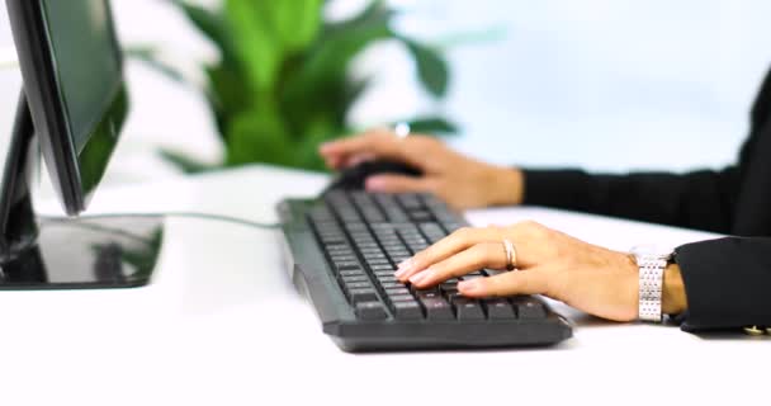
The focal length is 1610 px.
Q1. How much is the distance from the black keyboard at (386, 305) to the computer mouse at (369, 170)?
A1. 0.50 metres

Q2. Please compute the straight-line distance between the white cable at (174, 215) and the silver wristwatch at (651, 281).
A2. 0.52 metres

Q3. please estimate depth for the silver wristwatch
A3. 1.16 metres

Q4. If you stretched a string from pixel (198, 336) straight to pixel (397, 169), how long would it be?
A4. 0.52 metres

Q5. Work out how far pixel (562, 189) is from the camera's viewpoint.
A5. 1.61 metres

